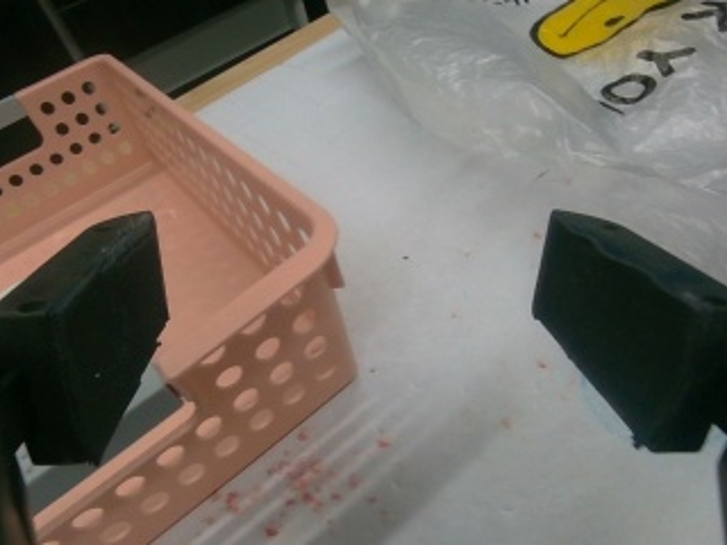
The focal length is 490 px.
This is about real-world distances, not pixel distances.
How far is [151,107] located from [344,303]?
0.156 metres

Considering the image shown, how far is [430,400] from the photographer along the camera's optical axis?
0.639ft

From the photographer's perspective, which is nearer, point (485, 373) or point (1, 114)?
point (485, 373)

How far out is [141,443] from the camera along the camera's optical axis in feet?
0.463

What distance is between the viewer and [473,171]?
285 mm

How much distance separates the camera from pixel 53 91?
12.21 inches

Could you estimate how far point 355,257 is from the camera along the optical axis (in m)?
0.258

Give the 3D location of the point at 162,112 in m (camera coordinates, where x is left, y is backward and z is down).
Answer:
(0.104, -0.247, -0.083)

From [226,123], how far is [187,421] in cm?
30.3

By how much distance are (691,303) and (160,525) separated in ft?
0.583

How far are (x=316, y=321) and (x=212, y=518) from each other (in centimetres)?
8.6

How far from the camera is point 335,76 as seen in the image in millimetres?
408

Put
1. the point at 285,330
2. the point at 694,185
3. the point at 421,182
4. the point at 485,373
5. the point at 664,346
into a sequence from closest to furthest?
the point at 664,346
the point at 285,330
the point at 485,373
the point at 694,185
the point at 421,182

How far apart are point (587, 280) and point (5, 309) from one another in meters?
0.095

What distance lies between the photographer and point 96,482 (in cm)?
13.7

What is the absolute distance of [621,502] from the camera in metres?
0.159

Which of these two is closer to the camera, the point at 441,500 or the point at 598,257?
the point at 598,257

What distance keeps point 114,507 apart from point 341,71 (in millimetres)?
362

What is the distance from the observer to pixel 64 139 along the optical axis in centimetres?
32.6

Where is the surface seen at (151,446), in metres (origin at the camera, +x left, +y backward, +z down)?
(0.064, -0.143, 0.052)

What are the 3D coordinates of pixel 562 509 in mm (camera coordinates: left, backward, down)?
(-63, -161, 75)

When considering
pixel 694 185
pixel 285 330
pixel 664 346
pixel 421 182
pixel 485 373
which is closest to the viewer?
pixel 664 346

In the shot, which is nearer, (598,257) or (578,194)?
(598,257)
